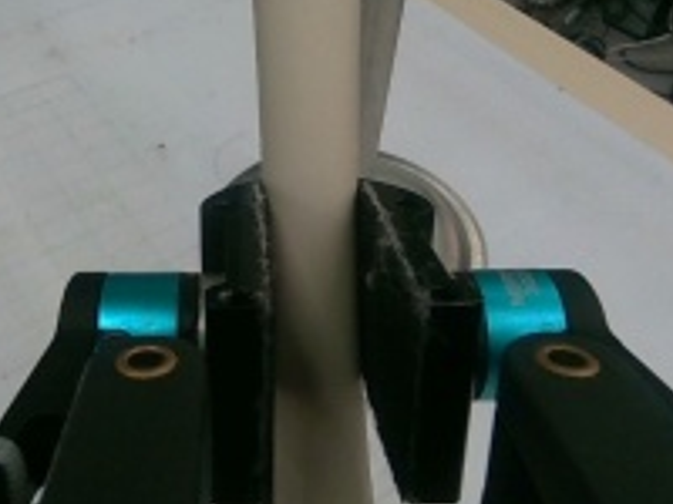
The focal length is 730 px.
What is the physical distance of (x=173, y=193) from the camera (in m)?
0.403

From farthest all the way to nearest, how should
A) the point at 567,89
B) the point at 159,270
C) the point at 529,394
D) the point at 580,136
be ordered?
1. the point at 567,89
2. the point at 580,136
3. the point at 159,270
4. the point at 529,394

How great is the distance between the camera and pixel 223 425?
7.6 cm

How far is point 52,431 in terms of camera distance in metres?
0.069

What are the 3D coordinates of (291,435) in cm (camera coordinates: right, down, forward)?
(-0.7, 2.7, 11.0)

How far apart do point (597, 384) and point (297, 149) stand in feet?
0.143

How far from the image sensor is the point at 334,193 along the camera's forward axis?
0.315 feet

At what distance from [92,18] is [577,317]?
0.504 meters

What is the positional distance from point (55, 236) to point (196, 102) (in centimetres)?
13.3

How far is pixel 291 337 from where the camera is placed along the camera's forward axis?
10.2 centimetres

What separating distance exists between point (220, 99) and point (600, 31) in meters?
1.429

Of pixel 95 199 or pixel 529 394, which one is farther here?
pixel 95 199

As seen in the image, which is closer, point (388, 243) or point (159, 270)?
point (388, 243)

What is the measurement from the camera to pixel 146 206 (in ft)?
1.293

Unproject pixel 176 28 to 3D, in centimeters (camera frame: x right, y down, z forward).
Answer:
(-11.4, -16.0, 50.7)

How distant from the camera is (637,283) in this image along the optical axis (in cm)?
39.1

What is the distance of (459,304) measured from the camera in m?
0.075

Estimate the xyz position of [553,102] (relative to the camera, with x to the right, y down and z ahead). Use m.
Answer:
(0.136, -0.096, 0.482)

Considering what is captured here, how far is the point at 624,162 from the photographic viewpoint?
0.451 m

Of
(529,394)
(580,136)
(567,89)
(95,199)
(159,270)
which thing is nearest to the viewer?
(529,394)

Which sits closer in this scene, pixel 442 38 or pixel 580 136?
pixel 580 136

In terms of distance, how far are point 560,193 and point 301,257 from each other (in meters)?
0.357

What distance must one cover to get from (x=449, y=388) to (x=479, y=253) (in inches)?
12.48
